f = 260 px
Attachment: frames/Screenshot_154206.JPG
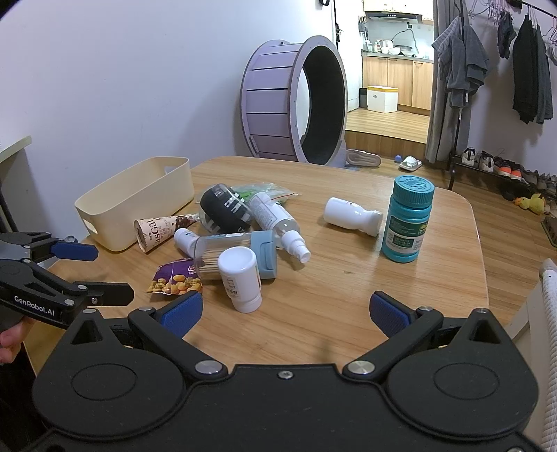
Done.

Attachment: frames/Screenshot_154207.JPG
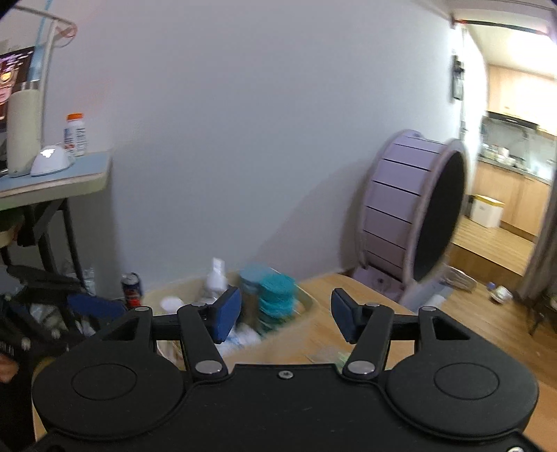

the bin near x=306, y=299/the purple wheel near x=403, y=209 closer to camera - the bin
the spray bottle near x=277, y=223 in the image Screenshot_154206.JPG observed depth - 295 millimeters
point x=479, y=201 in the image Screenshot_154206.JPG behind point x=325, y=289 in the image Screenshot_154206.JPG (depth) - 1089 millimeters
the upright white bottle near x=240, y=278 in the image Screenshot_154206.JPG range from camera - 208 millimeters
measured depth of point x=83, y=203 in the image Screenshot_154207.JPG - 579 millimeters
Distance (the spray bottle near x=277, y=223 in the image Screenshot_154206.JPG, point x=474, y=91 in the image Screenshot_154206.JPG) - 1683 millimeters
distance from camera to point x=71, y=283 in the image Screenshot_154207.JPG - 191 millimeters
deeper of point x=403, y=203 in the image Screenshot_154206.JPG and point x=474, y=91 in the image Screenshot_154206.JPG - point x=474, y=91 in the image Screenshot_154206.JPG
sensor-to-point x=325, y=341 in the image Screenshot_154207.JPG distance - 342 millimeters
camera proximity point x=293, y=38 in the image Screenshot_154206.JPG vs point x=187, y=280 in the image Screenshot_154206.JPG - point x=187, y=280 in the image Screenshot_154206.JPG
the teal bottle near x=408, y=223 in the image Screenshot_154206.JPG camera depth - 246 millimeters
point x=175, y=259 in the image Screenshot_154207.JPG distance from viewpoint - 830 millimeters
